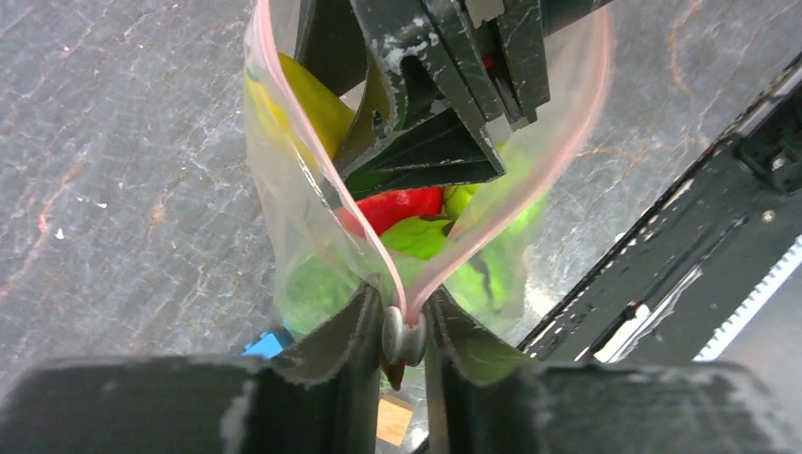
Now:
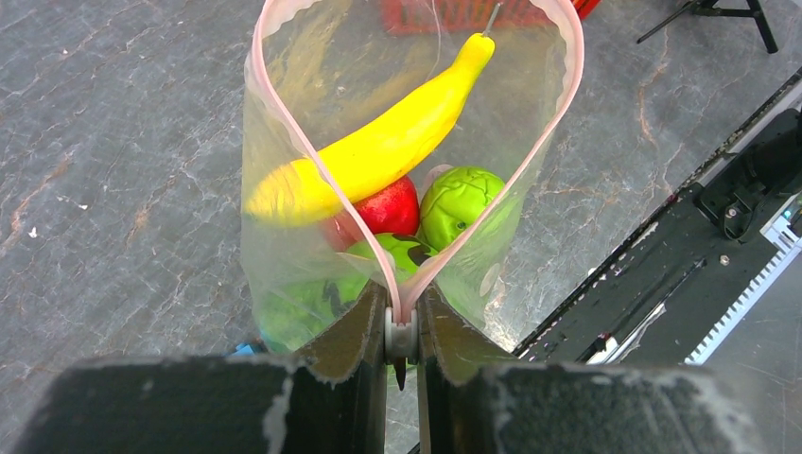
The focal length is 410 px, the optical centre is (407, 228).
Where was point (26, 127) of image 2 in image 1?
[39, 129]
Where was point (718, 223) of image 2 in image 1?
[762, 176]
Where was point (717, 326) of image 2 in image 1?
[759, 287]
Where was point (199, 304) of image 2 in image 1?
[221, 294]
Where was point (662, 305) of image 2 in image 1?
[697, 268]
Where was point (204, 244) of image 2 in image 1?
[221, 234]
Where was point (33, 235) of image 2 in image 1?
[60, 236]
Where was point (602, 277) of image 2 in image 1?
[632, 242]
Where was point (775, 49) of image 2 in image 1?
out of view
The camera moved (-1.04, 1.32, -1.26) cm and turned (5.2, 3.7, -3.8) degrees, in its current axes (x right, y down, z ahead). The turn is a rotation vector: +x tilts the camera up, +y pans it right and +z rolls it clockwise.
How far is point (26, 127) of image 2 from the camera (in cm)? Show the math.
In image 1: (39, 129)
Lens distortion: small
With the camera's turn undone = (39, 129) rotated by (-5.2, -3.7, 3.8) degrees = (3, 137)
Shift in x = 3 − 26 = -23 px
Pixels from centre = 3 − 407 = -404 px
Depth = (focal length × move right − pixels from centre × move ahead) / shift = (410 × (-1.04) − (-404) × (-1.26)) / (-23) = (-426.4 − 509.04) / (-23) = -935.44 / (-23) = 40.7 cm
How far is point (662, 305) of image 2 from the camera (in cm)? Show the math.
In image 1: (697, 268)
Lens distortion: small
With the camera's turn undone = (697, 268) rotated by (-5.2, -3.7, 3.8) degrees = (659, 321)
Shift in y = 321 − 305 = 16 px
Pixels from centre = 321 − 228 = 93 px
Depth = (focal length × move down − pixels from centre × move ahead) / shift = (410 × 1.32 − 93 × (-1.26)) / 16 = (541.2 − (-117.18)) / 16 = 658.38 / 16 = 41.1 cm
